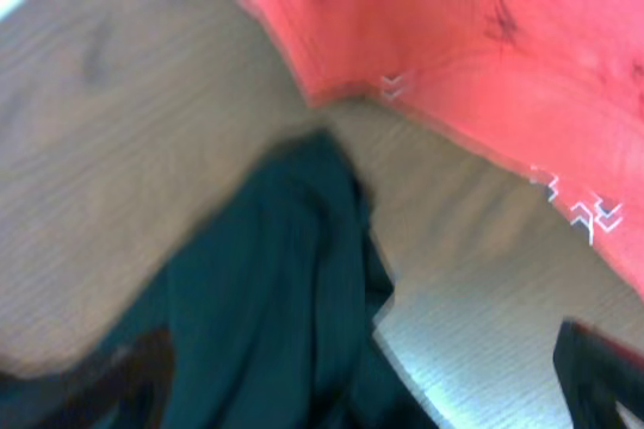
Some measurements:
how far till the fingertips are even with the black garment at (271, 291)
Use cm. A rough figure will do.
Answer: Roughly 14 cm.
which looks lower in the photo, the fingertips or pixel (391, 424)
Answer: In the photo, pixel (391, 424) appears lower than the fingertips.
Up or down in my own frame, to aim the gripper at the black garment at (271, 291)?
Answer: It's down.
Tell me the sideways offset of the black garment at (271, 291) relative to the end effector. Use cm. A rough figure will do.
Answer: Probably 6 cm to the left.
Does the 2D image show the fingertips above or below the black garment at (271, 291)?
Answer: The fingertips appear below the black garment at (271, 291) in the 2D image.
